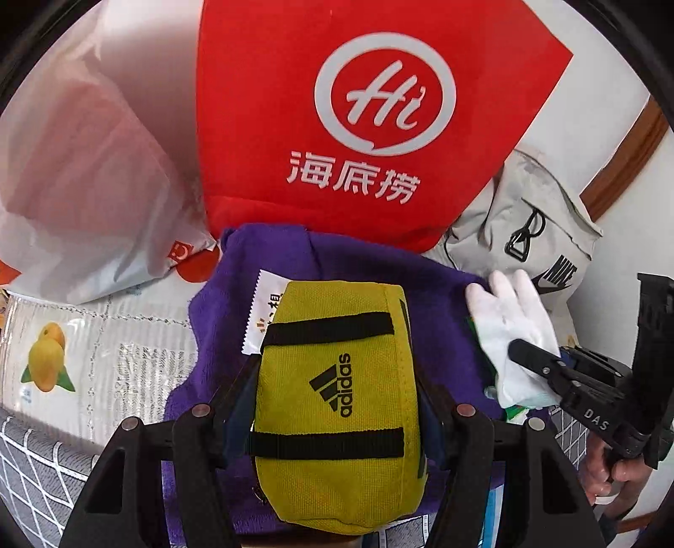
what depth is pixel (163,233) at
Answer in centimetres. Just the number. 17.1
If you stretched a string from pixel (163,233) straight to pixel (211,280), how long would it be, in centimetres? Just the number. 6.6
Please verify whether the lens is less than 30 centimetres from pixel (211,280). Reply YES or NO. YES
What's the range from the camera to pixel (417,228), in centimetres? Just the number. 22.2
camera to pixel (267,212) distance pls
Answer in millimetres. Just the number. 196
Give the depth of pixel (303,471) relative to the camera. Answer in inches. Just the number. 3.2
